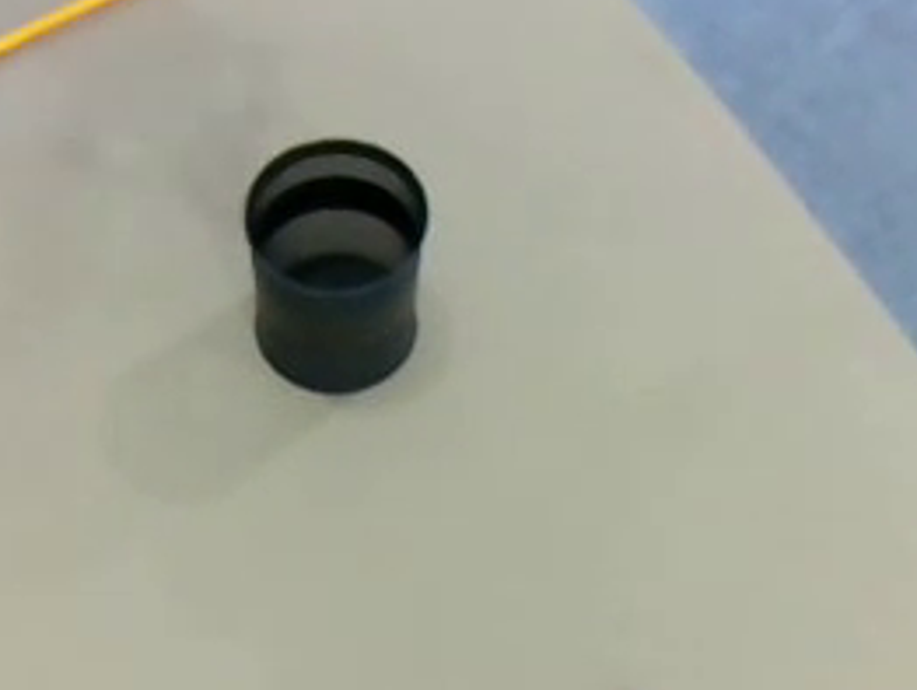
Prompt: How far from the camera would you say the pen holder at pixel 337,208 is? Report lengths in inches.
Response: The pen holder at pixel 337,208 sits about 23.4 inches away.

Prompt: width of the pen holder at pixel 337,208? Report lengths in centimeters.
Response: Close to 7.2 centimeters.

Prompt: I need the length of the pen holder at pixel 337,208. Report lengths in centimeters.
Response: 12.2 centimeters, roughly.

